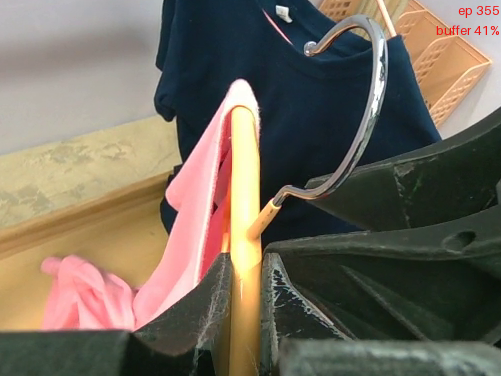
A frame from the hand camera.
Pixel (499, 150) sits 16.0 cm from the camera.
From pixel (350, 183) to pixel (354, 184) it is 0.2 cm.
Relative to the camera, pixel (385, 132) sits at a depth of 31.8 cm.
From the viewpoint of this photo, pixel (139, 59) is 66.6 cm away.
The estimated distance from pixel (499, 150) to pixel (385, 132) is 16.1 cm.
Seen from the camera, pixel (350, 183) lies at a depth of 19.4 cm.
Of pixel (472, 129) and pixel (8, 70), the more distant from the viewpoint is pixel (8, 70).
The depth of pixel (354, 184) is 19.3 cm.
